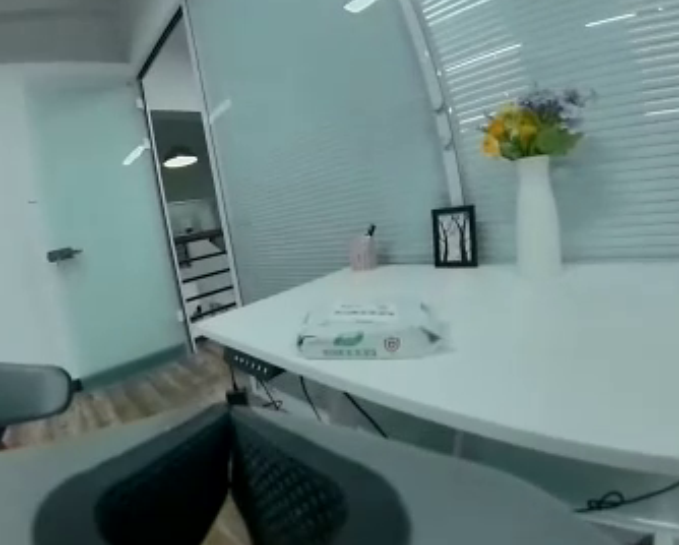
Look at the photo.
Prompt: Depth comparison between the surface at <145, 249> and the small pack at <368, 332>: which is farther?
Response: The surface at <145, 249> is deeper.

